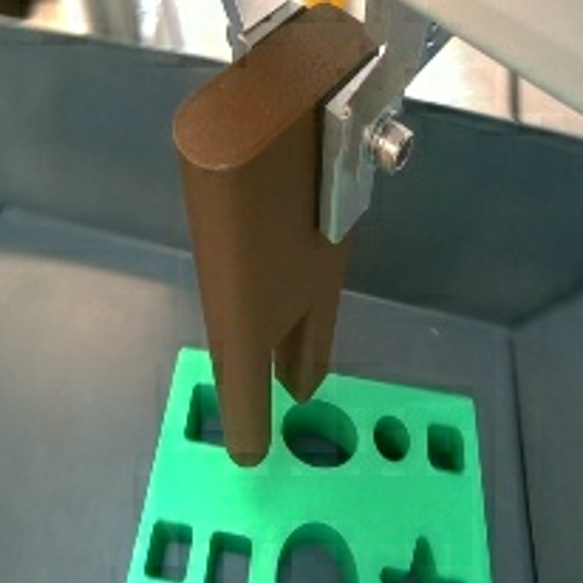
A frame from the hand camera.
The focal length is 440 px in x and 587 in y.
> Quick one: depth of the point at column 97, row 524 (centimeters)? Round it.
Maybe 34 centimeters.
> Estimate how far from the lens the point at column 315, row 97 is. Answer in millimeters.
114 millimeters from the camera.
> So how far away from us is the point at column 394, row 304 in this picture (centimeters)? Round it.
It's 44 centimeters away.
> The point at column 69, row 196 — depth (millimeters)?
Roughly 439 millimeters from the viewpoint.
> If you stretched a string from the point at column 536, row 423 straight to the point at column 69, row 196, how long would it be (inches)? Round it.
It's about 18 inches.
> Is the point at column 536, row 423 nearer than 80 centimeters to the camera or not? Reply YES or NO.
YES
